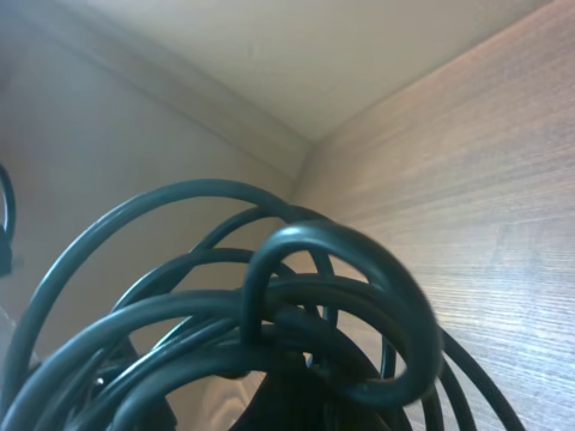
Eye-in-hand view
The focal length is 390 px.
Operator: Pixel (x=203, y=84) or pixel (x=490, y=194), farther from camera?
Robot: Pixel (x=203, y=84) is the farther one.
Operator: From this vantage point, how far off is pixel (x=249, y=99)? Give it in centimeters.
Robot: It's about 88.2 centimeters away.
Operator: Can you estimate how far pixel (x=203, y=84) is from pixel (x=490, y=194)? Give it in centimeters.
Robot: roughly 68.8 centimeters
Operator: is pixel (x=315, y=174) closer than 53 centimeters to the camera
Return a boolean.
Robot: false
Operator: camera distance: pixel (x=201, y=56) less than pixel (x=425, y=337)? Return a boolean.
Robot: false
